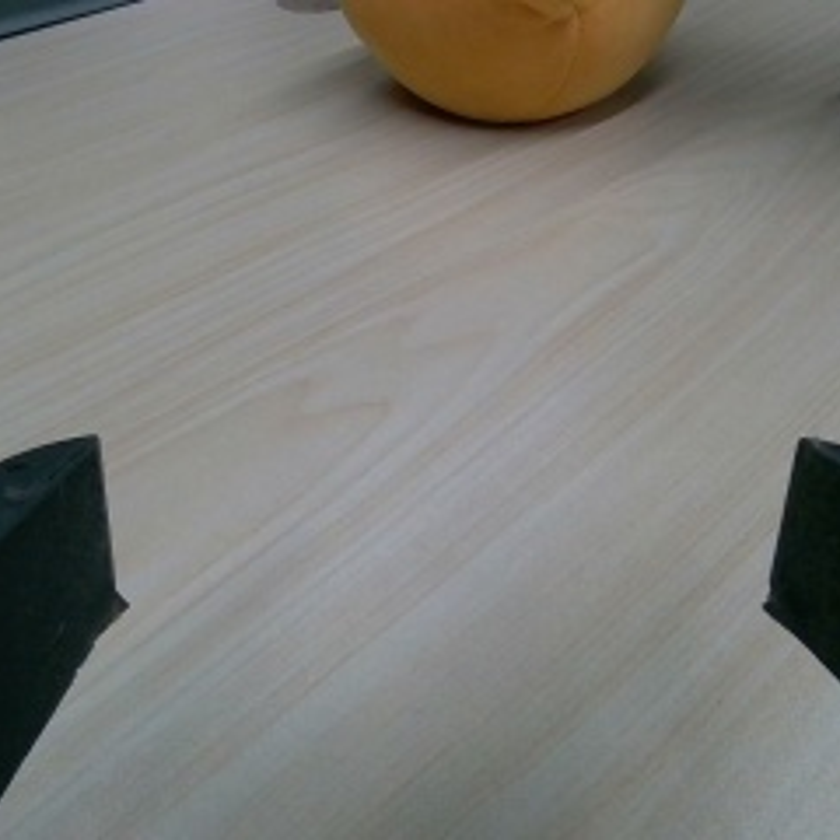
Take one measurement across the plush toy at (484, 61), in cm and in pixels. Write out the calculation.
Real size ~ 10.2 cm
Endpoints: (379, 61), (645, 61)
Apparent size = 645 - 379 = 266 px
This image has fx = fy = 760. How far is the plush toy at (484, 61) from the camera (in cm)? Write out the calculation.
Distance from the camera = focal length * real size / apparent size = 760 * 10.2 / 266 = 29.1 cm
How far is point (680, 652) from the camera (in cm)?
14.6
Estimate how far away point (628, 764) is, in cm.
13.2
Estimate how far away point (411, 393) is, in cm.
20.1
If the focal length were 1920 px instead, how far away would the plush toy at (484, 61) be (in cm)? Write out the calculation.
Distance from the camera = focal length * real size / apparent size = 1920 * 10.2 / 266 = 73.6 cm
